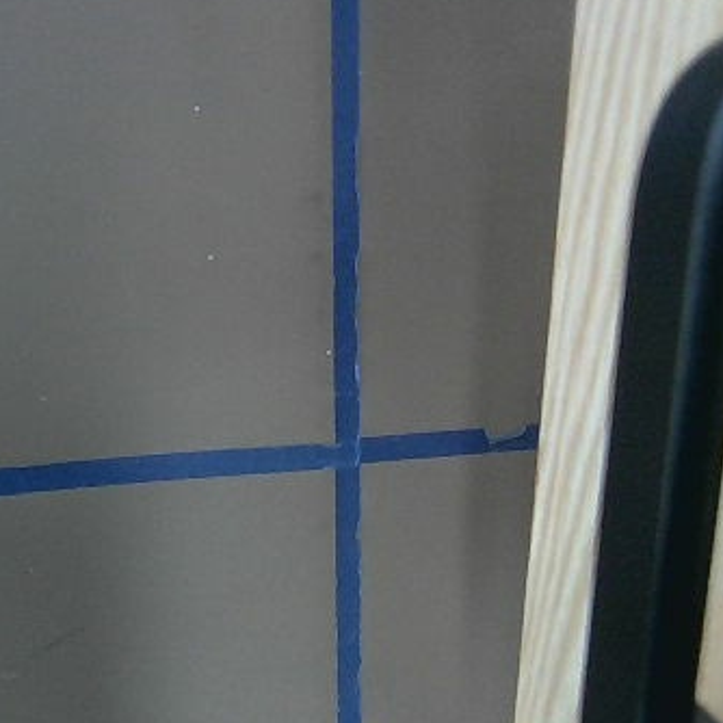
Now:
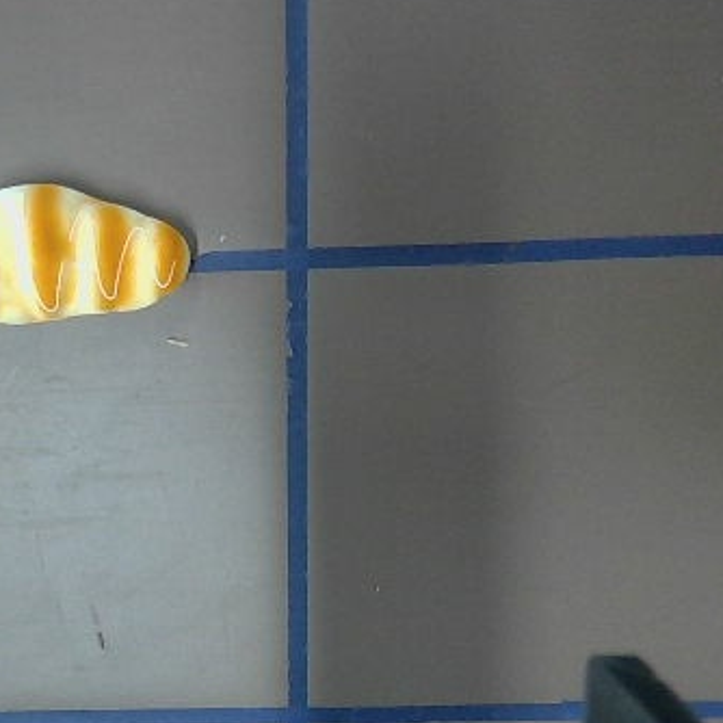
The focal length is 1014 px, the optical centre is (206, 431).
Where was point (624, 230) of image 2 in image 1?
[106, 452]
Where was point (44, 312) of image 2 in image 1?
out of view
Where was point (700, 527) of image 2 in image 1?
out of view
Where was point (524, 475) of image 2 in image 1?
out of view
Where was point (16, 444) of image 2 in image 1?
out of view
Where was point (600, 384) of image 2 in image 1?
[101, 645]
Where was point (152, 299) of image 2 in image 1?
out of view
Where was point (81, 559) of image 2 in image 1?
out of view
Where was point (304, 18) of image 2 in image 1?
out of view
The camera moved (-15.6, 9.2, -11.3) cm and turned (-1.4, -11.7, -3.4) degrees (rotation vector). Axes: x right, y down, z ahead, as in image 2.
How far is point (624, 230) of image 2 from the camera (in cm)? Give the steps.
Match in image 1: (106, 452)
Lens distortion: small
With the camera's turn undone = (106, 452) rotated by (1.4, 11.7, 3.4) degrees = (313, 427)
Disparity in x = 313 - 624 = -311 px
Pixels from centre = 313 - 206 = 107 px
Depth = (focal length * move right - pixels from centre * move ahead) / disparity = (1014 * (-15.6) - 107 * (-11.3)) / (-311) = (-15818.4 - (-1209.1)) / (-311) = -14609.3 / (-311) = 47.0 cm
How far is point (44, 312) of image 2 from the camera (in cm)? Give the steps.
Match in image 1: out of view, so can't triangulate
Depth: about 46.2 cm
